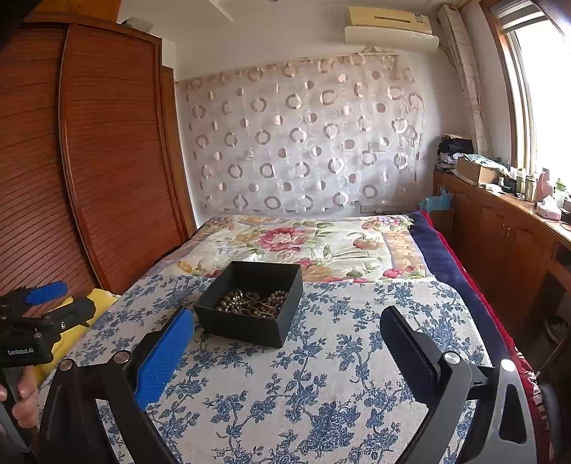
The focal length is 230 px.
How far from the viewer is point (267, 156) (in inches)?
82.62

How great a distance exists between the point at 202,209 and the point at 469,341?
252.6 centimetres

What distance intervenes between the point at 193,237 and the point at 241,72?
164.1 cm

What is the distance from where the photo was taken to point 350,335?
28.5 cm

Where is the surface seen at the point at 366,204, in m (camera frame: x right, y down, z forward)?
(0.776, -0.272, 2.102)

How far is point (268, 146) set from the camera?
2056 mm

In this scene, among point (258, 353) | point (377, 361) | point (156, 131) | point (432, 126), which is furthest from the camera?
point (432, 126)

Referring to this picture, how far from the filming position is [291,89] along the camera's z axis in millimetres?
1810

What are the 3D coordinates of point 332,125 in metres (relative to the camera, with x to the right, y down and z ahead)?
(0.413, -0.958, 1.885)

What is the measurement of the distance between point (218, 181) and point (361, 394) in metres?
2.321

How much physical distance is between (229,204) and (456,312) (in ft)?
7.474

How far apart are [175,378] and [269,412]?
0.449ft

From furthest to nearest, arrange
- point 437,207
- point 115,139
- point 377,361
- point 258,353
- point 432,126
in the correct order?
point 432,126
point 437,207
point 115,139
point 258,353
point 377,361

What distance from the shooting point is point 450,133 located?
165.1cm

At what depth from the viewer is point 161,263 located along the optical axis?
1.001m

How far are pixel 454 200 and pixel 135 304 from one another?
2057mm

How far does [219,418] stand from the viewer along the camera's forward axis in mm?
185

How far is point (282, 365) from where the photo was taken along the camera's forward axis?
0.832ft

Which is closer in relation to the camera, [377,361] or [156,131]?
[377,361]

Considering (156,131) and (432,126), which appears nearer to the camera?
(156,131)

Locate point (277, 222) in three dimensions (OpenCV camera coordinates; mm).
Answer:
(-55, -62, 1506)

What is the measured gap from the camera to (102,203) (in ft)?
2.615

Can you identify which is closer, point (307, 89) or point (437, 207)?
point (437, 207)
